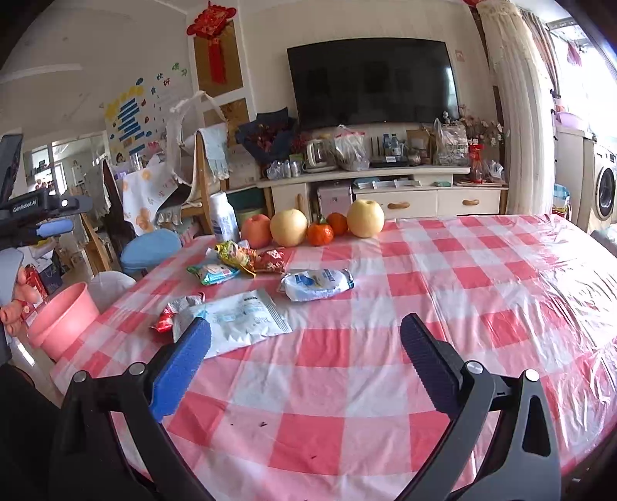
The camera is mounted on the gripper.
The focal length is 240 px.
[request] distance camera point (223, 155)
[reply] It's about 60.4 in away.
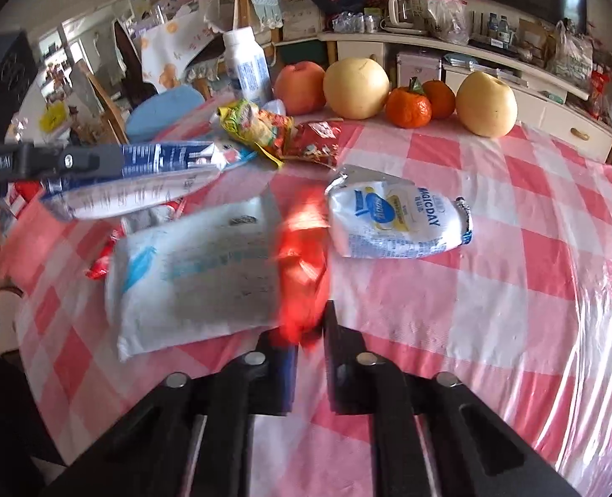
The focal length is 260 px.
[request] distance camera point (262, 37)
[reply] It's about 42.7 in away.
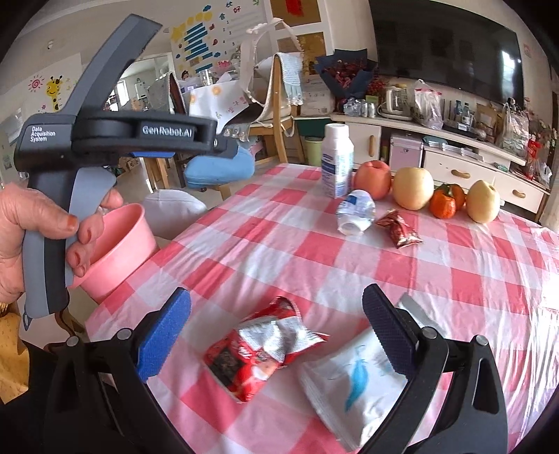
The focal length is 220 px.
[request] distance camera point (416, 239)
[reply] It's about 10.5 in away.
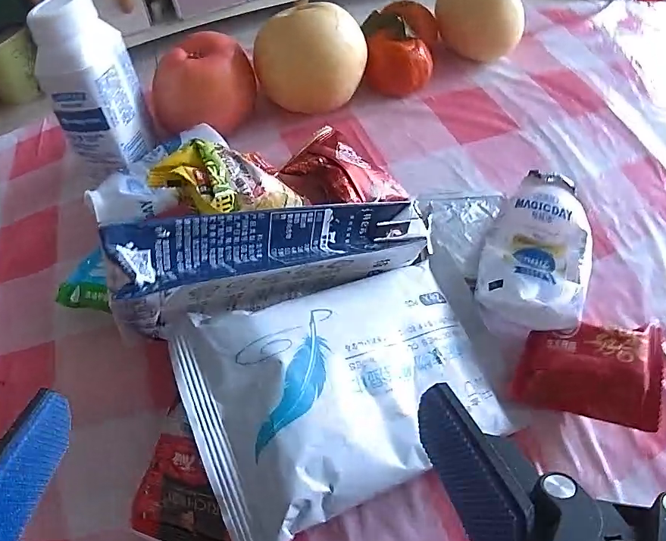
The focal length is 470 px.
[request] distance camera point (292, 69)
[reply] It's about 11.4 in away.
